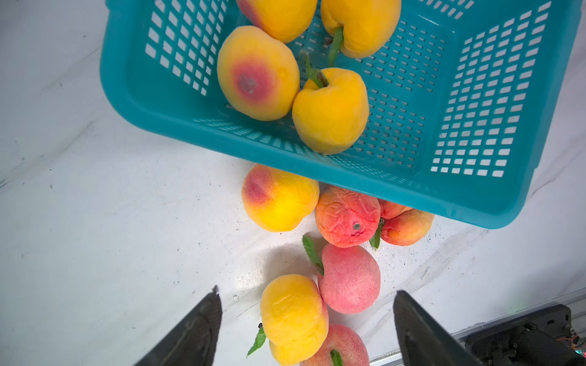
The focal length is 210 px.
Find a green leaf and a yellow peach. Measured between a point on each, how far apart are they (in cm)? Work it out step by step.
Green leaf: at (308, 243), depth ≈ 25.7 cm
Yellow peach: at (279, 195), depth ≈ 18.1 cm
Difference across the image ≈ 6.7 cm
Depth difference = 25.7 - 18.1 = 7.6 cm
Total distance = sqrt(difference across the image^2 + depth difference^2) = sqrt(6.7^2 + 7.6^2) = 10.1 cm
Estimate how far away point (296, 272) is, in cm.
26.6
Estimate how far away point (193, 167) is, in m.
0.236
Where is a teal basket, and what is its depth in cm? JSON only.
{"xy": [462, 78], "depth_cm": 25.3}
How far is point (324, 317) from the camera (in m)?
0.214
